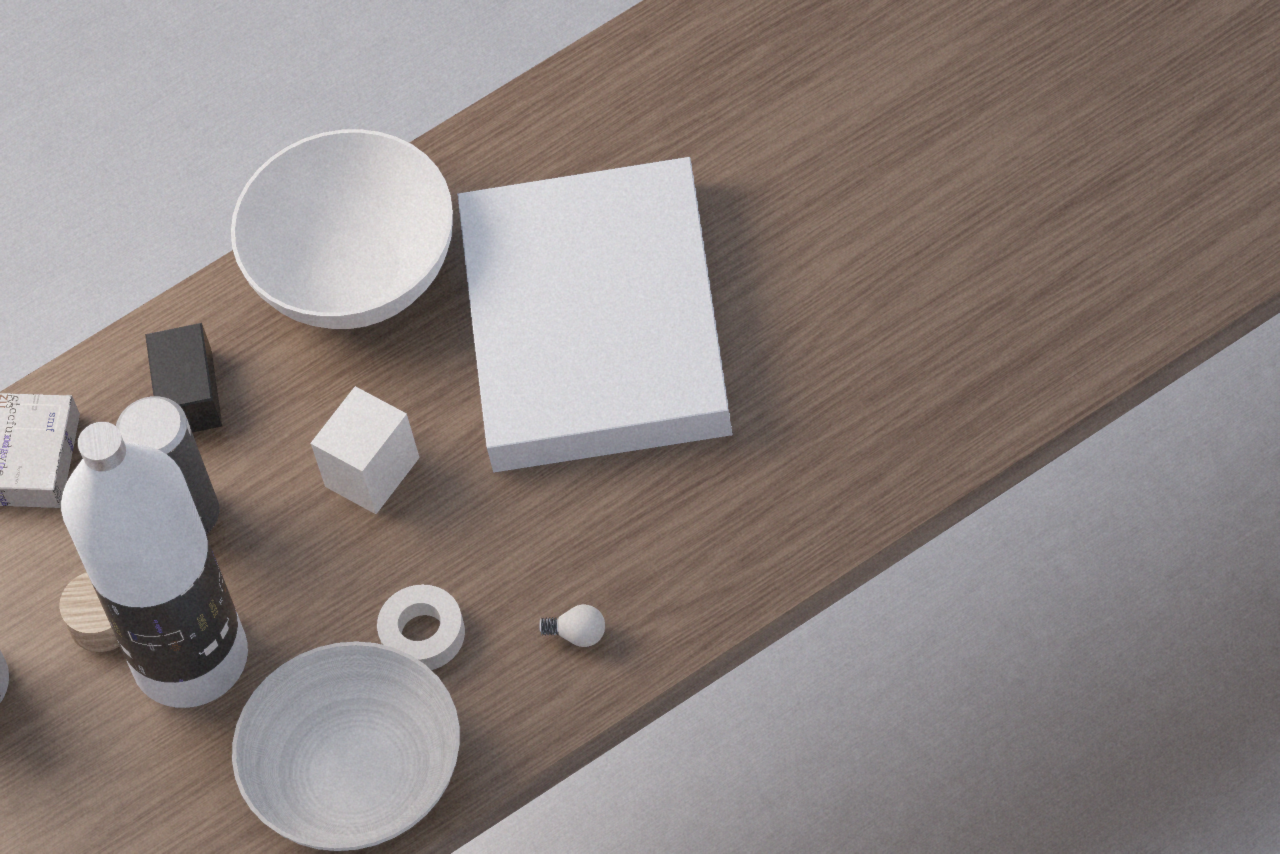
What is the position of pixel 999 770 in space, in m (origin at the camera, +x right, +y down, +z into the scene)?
(0.317, 0.303, 3.768)

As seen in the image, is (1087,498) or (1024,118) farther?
(1087,498)

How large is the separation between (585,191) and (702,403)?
8.51 inches

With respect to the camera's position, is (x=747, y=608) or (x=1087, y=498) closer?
(x=747, y=608)

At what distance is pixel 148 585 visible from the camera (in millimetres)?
2988

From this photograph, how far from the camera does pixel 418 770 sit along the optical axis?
3.091m

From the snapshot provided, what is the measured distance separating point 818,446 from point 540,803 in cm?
71.3

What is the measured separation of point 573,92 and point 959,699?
0.737 m

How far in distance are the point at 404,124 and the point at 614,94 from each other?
836 millimetres

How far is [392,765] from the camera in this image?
3098mm

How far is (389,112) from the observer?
420.6 cm

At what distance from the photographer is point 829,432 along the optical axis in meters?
3.207

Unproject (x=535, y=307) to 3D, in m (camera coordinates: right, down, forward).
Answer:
(-0.079, -0.091, 3.248)

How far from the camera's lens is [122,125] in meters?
4.232

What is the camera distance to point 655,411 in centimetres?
318.9

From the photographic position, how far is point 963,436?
319.3 centimetres

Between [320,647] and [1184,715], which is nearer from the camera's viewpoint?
[320,647]
